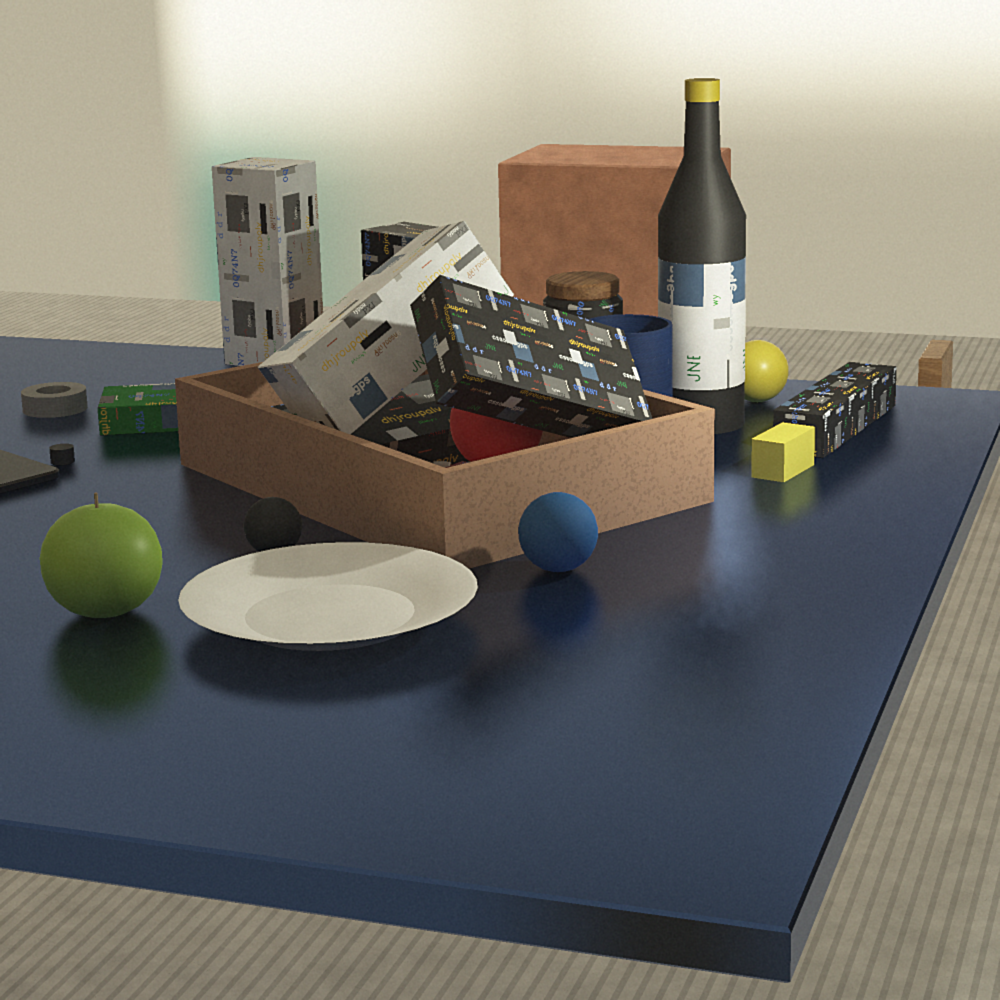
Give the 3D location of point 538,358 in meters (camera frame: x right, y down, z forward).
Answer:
(0.029, -0.107, 1.591)

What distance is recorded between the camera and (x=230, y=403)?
5.576 ft

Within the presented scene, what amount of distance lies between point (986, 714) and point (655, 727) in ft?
7.866

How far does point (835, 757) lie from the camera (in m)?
1.186

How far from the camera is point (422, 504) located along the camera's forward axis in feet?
4.942

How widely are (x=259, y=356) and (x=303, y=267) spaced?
99mm

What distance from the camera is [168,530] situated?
5.299 feet

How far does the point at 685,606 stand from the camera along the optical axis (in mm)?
1426

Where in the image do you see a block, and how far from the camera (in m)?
(783, 452), 1.688 m

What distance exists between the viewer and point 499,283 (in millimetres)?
1681

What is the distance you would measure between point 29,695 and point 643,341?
0.654m

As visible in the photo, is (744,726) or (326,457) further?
(326,457)

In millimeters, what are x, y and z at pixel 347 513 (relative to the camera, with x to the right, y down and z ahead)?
(-115, 10, 1590)

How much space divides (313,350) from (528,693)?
0.426 metres

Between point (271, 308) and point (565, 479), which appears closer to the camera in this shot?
point (565, 479)

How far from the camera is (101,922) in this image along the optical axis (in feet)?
9.516

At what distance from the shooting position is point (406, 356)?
164.3 centimetres

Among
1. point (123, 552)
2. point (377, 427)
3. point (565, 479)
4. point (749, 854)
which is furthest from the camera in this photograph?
point (377, 427)
